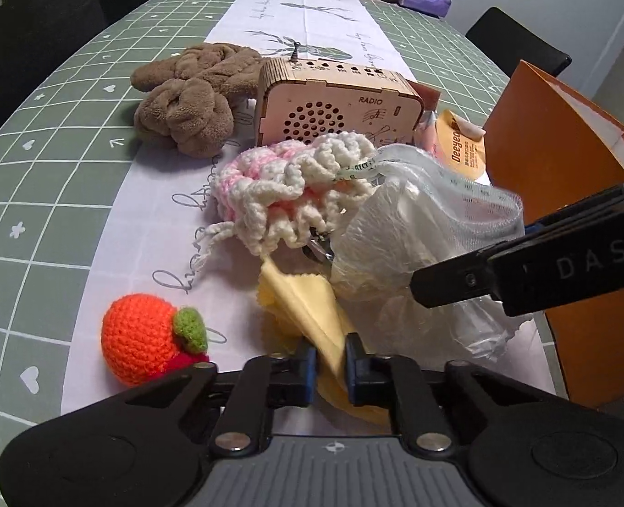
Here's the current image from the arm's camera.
Give the depth of the orange crochet fruit relative to the camera. If something is missing from the image, reply 'NOT_FOUND'. Roughly 4.7 inches from the viewpoint.
Where in the image do you see a wooden radio, and how far from the camera (in inches)? If something is missing from the image, reply 'NOT_FOUND'. (338, 106), 8.4 inches
What's the camera's distance to the surface at (324, 431)? It's 5.8 inches away.
At which pixel can you see a brown plush towel, and how far away, in inches? If something is missing from the image, reply 'NOT_FOUND'. (186, 96), 7.9 inches
The yellow cloth — depth? If something is missing from the image, reply 'NOT_FOUND'. 5.4 inches or so.
